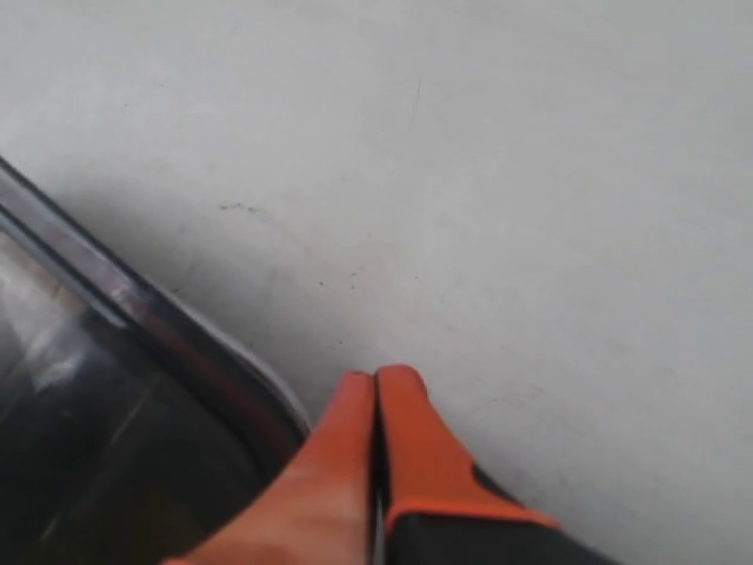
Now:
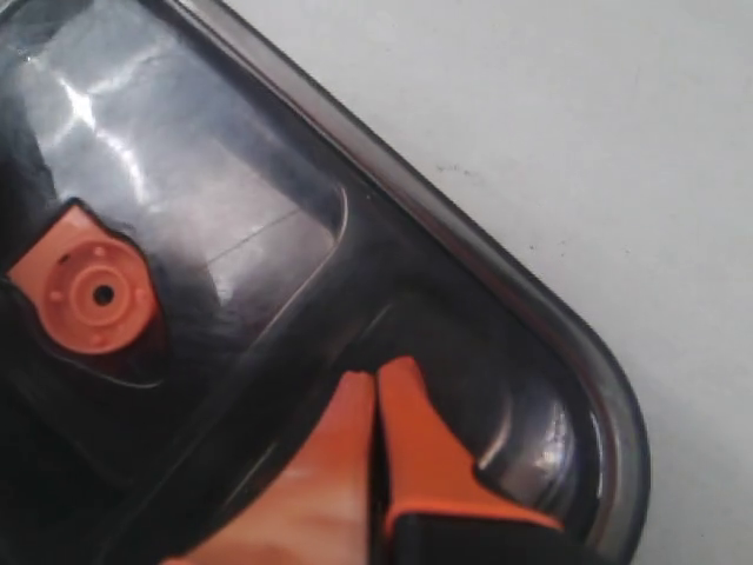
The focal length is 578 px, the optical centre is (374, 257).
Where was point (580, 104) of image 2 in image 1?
[364, 126]
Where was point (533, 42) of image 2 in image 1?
[314, 67]
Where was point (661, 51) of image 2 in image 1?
[443, 64]
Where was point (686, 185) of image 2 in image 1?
[474, 201]
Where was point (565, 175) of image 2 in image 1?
[353, 203]
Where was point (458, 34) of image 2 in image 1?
[236, 64]
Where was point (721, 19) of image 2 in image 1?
[503, 25]
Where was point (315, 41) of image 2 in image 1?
[85, 84]
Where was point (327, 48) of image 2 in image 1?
[98, 90]
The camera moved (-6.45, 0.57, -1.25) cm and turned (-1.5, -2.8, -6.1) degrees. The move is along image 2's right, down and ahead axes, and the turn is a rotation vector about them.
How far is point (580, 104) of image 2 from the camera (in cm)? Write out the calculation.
In image 1: (364, 126)
Lens distortion: small
With the camera's turn undone = (364, 126) rotated by (1.5, 2.8, 6.1) degrees = (407, 111)
Parallax in x = 407 - 580 = -173 px
Pixels from centre = 407 - 374 = 33 px
Depth = (focal length * move right - pixels from centre * move ahead) / parallax = (578 * (-6.45) - 33 * (-1.25)) / (-173) = (-3728.1 - (-41.25)) / (-173) = -3686.85 / (-173) = 21.3 cm
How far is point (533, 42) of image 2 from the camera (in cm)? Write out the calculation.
In image 1: (314, 67)
Lens distortion: small
With the camera's turn undone = (314, 67) rotated by (1.5, 2.8, 6.1) degrees = (363, 47)
Parallax in x = 363 - 533 = -170 px
Pixels from centre = 363 - 374 = -11 px
Depth = (focal length * move right - pixels from centre * move ahead) / parallax = (578 * (-6.45) - (-11) * (-1.25)) / (-170) = (-3728.1 - 13.75) / (-170) = -3741.85 / (-170) = 22.0 cm
